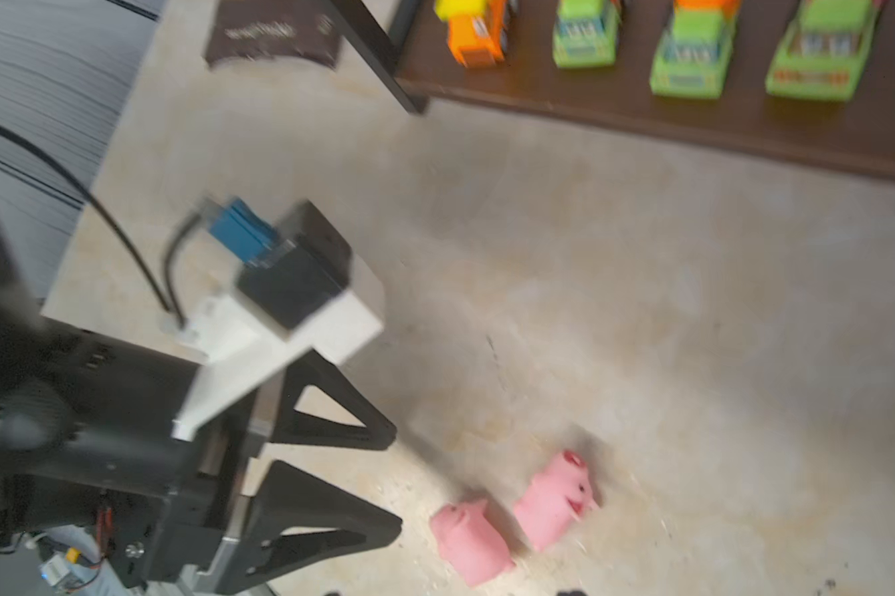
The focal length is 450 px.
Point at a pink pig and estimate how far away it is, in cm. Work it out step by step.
Position in the image: (555, 500)
Edges: (521, 526), (588, 472)
Apparent size = √((588 − 521)² + (526 − 472)²) = 86 px
Actual size ≈ 4.4 cm
Depth = focal length × actual size ÷ apparent size = 450 × 4.4 ÷ 86 = 23.0 cm
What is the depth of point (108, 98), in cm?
51.7
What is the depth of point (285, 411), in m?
0.210
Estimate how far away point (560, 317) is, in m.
0.260
